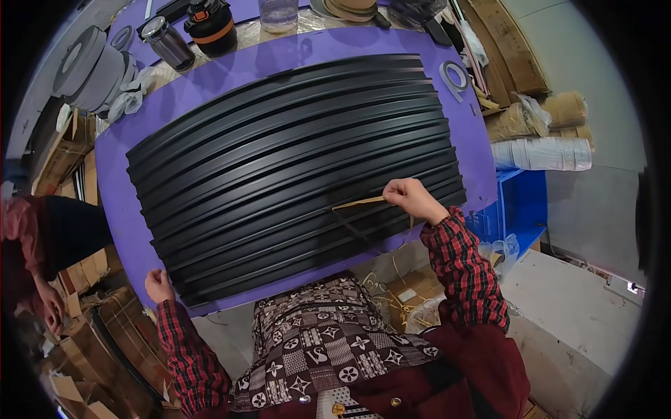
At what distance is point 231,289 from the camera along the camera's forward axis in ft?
1.48

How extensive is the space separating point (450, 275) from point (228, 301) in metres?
0.49

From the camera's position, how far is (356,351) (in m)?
0.20

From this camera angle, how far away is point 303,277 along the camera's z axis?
1.584 feet

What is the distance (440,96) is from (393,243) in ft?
1.37

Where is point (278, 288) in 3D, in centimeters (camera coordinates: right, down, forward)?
(-10.6, 15.6, 47.7)

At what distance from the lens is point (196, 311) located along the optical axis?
1.524 feet

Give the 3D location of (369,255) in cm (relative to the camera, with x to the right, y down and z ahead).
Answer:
(10.9, 8.2, 50.6)

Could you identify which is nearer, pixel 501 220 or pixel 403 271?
pixel 501 220

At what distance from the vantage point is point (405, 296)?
1135mm

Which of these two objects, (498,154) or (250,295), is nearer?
(250,295)

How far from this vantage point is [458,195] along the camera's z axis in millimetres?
499

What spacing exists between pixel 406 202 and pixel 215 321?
4.565ft

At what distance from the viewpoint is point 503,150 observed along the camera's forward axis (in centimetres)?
95.5

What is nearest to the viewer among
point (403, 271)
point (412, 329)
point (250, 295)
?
point (250, 295)

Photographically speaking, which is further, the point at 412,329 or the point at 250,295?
the point at 412,329

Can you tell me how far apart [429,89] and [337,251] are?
18.96 inches

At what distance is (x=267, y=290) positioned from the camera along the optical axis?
0.47 m

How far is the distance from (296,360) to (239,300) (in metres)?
0.32

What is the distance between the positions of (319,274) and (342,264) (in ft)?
0.20

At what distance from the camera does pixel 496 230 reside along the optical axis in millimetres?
1006

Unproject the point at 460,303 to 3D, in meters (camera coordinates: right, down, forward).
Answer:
(0.214, 0.129, 0.270)

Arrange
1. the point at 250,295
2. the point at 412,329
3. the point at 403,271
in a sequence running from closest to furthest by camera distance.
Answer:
the point at 250,295 → the point at 412,329 → the point at 403,271
